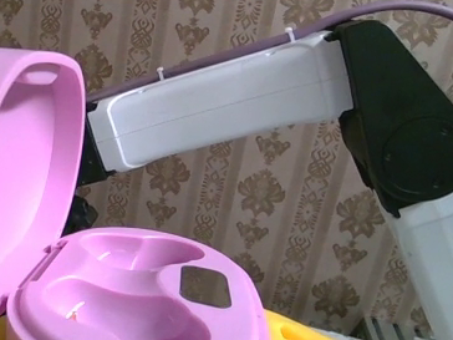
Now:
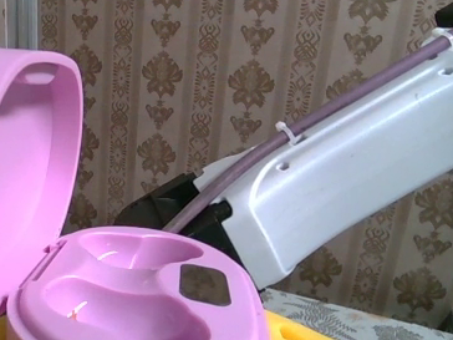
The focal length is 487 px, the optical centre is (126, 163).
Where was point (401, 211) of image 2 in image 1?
[323, 220]
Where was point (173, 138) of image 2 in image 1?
hidden
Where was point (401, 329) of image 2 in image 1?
hidden
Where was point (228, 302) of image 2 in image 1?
on the gripper
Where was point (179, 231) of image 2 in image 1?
hidden
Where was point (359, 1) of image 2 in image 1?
[293, 8]
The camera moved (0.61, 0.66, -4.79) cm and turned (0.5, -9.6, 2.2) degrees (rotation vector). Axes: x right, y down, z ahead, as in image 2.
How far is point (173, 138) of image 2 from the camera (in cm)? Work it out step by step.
In image 1: hidden, so can't triangulate
Depth by eye ≈ 79.8 cm
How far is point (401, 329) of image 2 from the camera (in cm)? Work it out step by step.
In image 1: hidden, so can't triangulate
Depth by eye ≈ 64.6 cm
